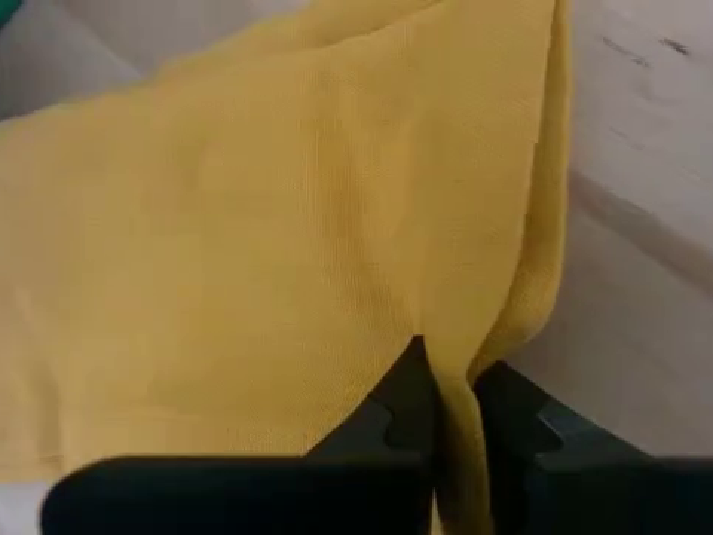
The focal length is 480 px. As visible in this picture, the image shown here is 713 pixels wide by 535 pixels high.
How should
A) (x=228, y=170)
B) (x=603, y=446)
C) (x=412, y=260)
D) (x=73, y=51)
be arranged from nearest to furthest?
(x=603, y=446) → (x=412, y=260) → (x=228, y=170) → (x=73, y=51)

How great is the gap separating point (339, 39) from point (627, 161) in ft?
0.25

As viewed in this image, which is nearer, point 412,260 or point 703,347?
point 703,347

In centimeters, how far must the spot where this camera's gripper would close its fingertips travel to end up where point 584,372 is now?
3.1

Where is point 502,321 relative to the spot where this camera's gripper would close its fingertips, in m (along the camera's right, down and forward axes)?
(0.012, -0.008, -0.008)

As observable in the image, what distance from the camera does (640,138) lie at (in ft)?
0.31

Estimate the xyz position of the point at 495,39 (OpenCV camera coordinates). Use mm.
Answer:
(30, -49, 102)

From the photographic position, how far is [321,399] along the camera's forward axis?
12.4cm

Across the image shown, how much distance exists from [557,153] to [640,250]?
0.086 feet

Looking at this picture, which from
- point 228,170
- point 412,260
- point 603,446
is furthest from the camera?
point 228,170

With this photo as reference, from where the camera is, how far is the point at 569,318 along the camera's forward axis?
3.96 inches

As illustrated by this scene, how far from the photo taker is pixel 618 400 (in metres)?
0.10

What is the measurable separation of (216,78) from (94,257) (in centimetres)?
7.0

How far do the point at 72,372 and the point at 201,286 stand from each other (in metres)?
0.06

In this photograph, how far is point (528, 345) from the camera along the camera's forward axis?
0.343ft

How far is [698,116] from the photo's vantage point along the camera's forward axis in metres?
0.09

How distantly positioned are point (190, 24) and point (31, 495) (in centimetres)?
17.7

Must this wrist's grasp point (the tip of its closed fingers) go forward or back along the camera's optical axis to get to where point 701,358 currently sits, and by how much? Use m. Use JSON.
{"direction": "back", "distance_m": 0.019}

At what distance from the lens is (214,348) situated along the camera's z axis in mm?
138

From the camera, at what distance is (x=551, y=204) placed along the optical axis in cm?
9.9

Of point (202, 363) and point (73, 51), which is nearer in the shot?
point (202, 363)

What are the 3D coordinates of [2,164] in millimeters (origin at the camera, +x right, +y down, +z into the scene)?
(-121, -35, 173)

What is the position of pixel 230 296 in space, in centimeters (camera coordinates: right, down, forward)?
(-3.4, 0.8, 13.6)

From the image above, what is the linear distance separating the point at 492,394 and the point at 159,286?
4.31 inches

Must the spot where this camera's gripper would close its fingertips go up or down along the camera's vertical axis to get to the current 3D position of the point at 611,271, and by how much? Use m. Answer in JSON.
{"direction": "up", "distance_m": 0.019}

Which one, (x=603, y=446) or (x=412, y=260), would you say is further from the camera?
(x=412, y=260)

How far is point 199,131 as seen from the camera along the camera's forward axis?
0.460ft
